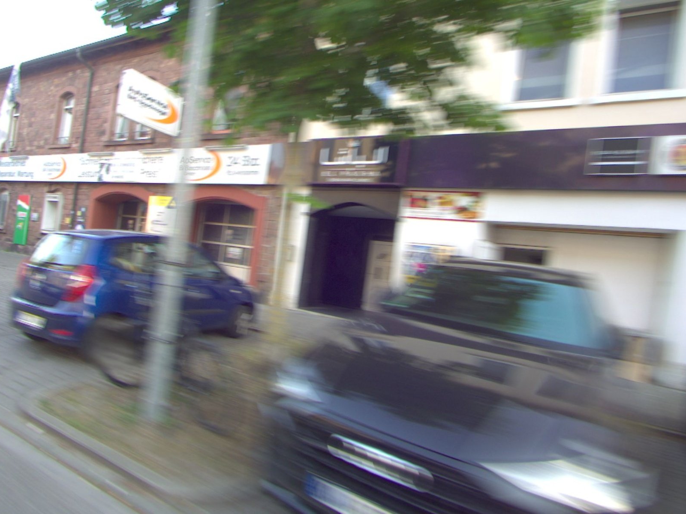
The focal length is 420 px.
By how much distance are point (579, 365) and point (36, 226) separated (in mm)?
19813

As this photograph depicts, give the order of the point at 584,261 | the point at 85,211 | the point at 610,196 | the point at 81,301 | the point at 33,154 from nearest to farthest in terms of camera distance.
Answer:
the point at 81,301 → the point at 610,196 → the point at 584,261 → the point at 85,211 → the point at 33,154

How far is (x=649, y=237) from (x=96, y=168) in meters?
15.8

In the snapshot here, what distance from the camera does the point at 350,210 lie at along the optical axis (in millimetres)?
10820

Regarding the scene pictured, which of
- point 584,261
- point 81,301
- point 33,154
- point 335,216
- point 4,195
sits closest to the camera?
point 81,301

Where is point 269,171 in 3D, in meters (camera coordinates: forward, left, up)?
(10.70, 1.89, 2.08)

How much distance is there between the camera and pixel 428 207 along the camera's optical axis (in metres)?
8.85

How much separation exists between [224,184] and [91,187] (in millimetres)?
6801

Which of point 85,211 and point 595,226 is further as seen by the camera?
point 85,211

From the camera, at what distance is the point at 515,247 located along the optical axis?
8.85 m

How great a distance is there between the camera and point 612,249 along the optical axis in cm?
798

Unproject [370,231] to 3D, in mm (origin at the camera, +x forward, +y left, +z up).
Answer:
(11962, -746, 677)

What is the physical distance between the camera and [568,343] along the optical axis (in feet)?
9.25

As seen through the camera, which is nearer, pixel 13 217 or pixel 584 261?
pixel 584 261

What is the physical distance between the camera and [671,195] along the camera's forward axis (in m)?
7.04

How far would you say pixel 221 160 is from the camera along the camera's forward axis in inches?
455

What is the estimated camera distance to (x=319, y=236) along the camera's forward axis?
419 inches

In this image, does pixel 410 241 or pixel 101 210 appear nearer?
pixel 410 241

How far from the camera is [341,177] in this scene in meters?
9.52

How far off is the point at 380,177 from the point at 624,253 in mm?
4670

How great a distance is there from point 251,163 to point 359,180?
3.36 m

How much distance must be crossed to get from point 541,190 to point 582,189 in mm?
636

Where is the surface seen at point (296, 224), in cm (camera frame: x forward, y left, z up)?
(474, 53, 35)
